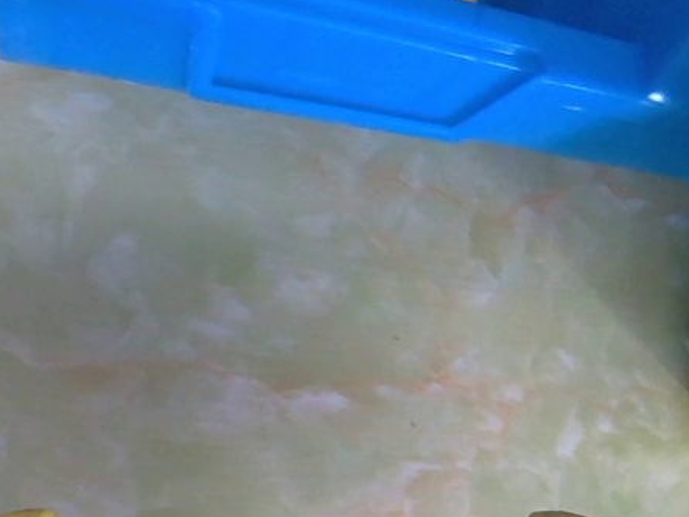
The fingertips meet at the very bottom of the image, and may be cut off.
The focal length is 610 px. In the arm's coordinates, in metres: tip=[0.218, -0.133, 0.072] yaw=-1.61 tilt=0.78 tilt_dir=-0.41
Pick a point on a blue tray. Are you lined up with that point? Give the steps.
Blue tray: at (629, 52)
Spot straight below the gripper: (210, 478)
Offset right in the picture: about 0.079 m
Offset up in the picture: about 0.096 m
Picture right, in the arm's axes = (cos(yaw), sin(yaw)) = (cos(-1.61), sin(-1.61)) = (-0.039, -0.999)
Picture up, in the arm's axes = (-sin(yaw), cos(yaw)) = (0.999, -0.039)
Move = offset right * picture right + offset up * picture up = 0.079 * (-0.039, -0.999) + 0.096 * (0.999, -0.039) = (0.093, -0.083) m
New position = tip + move = (0.218, -0.133) + (0.093, -0.083) = (0.311, -0.216) m
Length of the move = sqrt(0.093^2 + (-0.083)^2) = 0.125 m
Lined up (within 0.02 m)? 0.125 >= 0.02, so no
